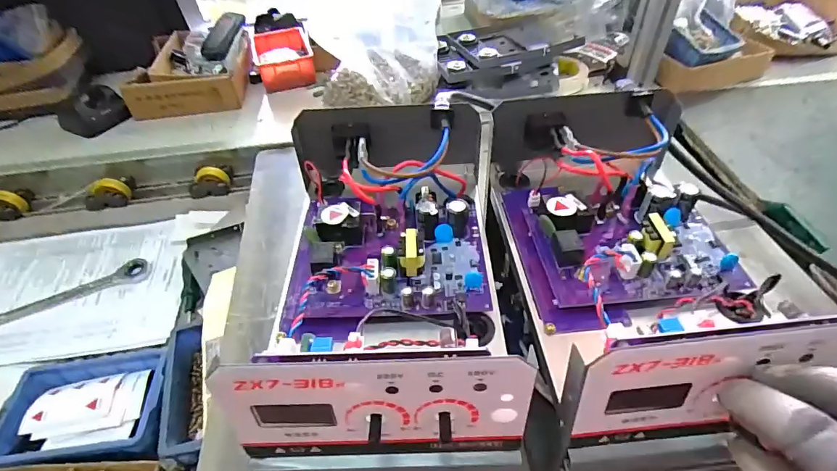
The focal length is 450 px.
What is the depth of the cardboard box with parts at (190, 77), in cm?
78.9
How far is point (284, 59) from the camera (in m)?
0.783
